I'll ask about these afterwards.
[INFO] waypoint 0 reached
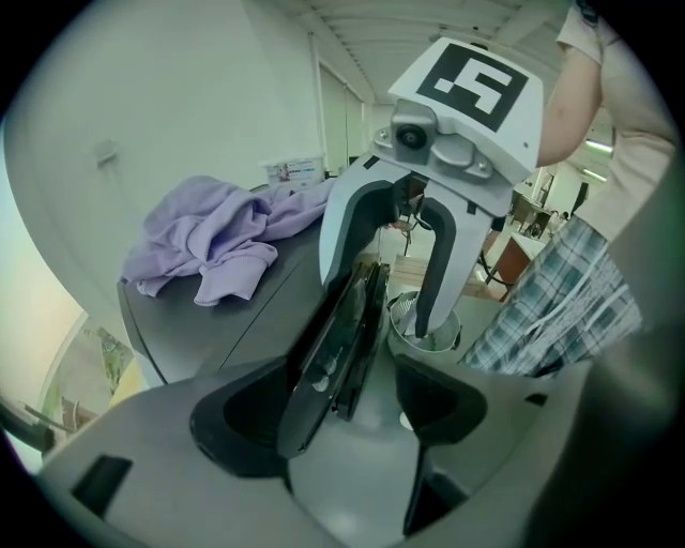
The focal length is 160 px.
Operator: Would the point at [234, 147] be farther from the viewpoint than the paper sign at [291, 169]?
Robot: yes
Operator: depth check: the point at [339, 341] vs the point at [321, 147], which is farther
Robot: the point at [321, 147]
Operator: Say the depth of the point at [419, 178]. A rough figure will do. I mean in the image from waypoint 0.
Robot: 4 inches
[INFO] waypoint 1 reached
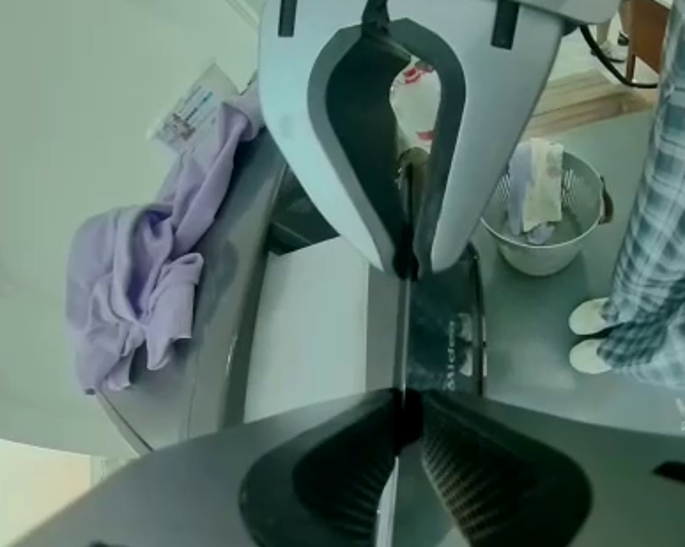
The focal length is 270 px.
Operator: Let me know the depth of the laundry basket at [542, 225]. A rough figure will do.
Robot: 29 inches
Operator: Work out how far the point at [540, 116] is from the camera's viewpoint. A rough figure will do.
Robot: 37 inches
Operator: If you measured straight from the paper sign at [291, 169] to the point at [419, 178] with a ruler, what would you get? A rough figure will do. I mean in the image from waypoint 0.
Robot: 14 inches
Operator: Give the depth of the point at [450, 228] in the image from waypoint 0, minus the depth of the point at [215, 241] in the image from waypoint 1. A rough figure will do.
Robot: -5 inches
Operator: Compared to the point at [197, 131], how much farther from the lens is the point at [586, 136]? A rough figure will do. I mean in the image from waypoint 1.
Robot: 16 inches
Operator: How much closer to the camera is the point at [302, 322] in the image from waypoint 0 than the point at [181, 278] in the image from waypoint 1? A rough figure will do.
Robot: 4 inches
